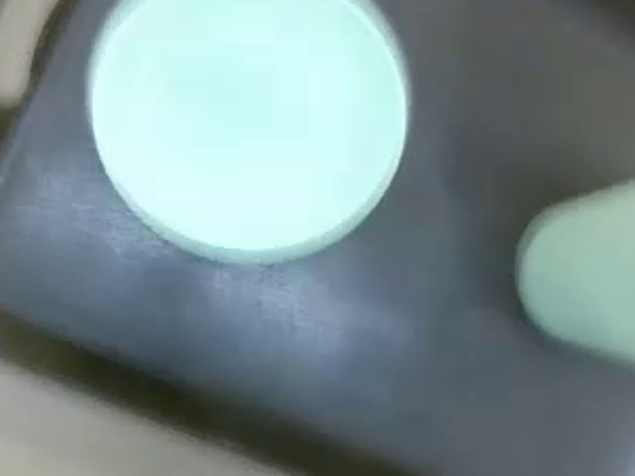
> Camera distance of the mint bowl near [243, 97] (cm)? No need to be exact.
30 centimeters.
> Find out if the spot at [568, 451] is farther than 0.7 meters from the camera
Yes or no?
No.
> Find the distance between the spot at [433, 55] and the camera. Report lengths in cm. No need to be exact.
35 centimeters.
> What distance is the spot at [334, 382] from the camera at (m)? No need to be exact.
0.33 meters.
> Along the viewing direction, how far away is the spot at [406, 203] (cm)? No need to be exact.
34 centimeters.
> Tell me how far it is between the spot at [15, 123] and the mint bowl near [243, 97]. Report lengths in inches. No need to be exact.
4 inches.
